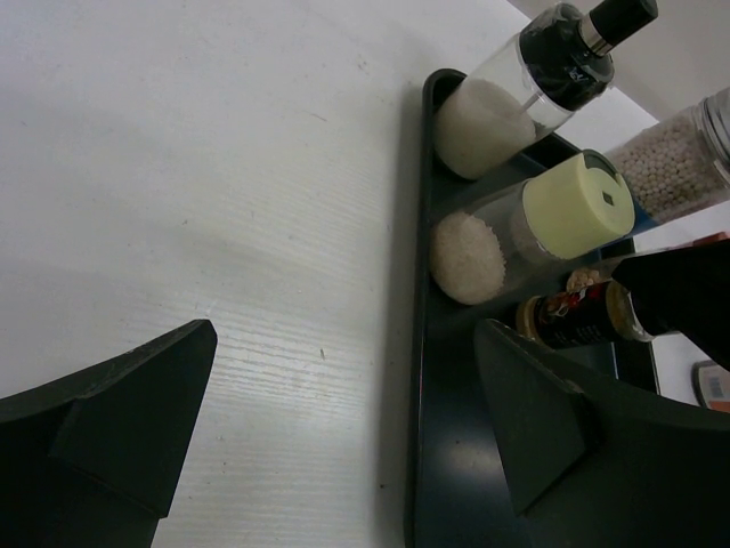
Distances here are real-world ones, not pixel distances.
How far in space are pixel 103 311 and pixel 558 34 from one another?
0.891 ft

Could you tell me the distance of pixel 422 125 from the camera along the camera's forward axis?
11.79 inches

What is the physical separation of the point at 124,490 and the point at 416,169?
26.5 cm

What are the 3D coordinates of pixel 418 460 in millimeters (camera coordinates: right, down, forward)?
(30, 88, 217)

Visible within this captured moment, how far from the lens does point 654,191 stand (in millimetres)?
260

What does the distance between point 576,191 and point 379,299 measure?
11.7 cm

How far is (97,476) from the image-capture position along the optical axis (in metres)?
0.09

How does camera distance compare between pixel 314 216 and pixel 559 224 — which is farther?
pixel 314 216

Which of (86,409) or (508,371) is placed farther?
(508,371)

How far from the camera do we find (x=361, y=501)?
217 mm

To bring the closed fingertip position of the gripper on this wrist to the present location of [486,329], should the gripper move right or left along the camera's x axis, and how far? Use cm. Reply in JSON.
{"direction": "right", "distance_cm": 4.5}

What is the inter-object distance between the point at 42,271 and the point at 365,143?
196 millimetres

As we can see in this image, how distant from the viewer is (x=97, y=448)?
86mm

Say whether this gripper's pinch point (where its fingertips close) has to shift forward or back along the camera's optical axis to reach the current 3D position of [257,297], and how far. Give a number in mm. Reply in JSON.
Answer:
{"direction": "forward", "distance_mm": 72}

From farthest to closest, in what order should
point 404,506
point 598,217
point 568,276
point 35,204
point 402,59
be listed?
point 568,276 > point 402,59 > point 404,506 > point 598,217 > point 35,204

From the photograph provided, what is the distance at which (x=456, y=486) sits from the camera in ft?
0.81

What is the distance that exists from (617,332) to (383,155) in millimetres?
180

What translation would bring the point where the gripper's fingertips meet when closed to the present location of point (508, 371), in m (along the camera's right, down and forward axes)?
(0.045, 0.007, -0.032)

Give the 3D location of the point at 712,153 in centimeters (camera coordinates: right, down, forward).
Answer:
(19.0, -6.8, 23.5)

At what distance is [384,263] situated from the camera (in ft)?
0.89

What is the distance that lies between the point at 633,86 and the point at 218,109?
588 millimetres

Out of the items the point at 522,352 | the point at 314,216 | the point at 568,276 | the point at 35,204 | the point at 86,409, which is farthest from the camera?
the point at 568,276

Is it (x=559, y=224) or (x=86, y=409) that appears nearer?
(x=86, y=409)

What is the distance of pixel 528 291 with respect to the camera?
1.100 feet

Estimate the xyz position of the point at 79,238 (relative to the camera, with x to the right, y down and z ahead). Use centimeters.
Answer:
(-11.8, -1.8, 18.8)

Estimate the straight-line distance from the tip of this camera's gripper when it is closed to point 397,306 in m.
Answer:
0.12

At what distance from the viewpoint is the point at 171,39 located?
241 mm
